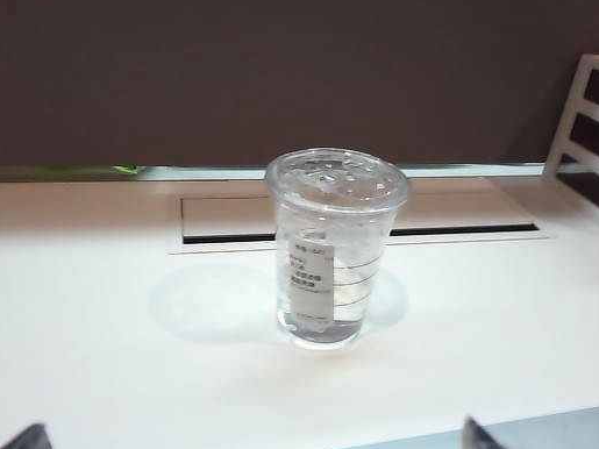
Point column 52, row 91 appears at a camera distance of 20 inches.
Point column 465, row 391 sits 14 inches from the camera.
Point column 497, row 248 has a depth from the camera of 20 inches.
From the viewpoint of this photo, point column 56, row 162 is 22 inches away.
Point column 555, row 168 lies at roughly 26 inches from the camera.
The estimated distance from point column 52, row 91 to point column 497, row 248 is 18 inches.
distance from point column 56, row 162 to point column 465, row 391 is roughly 18 inches
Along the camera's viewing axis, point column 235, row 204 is 22 inches out.
